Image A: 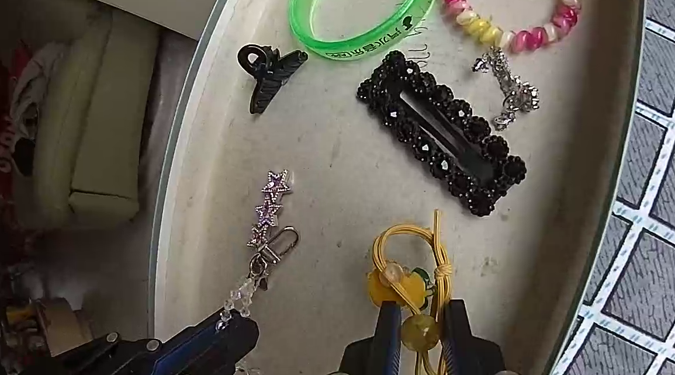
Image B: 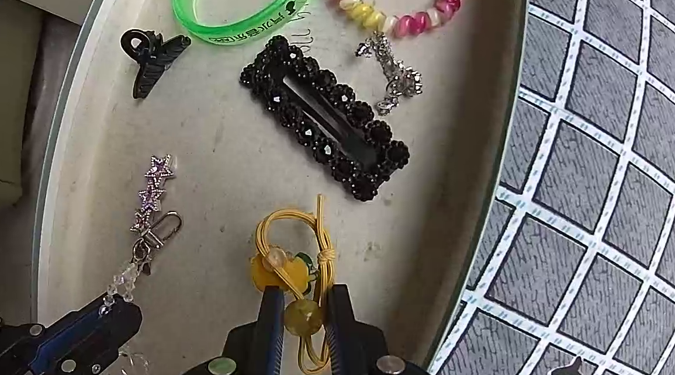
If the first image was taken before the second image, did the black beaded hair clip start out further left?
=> no
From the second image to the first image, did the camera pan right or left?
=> left
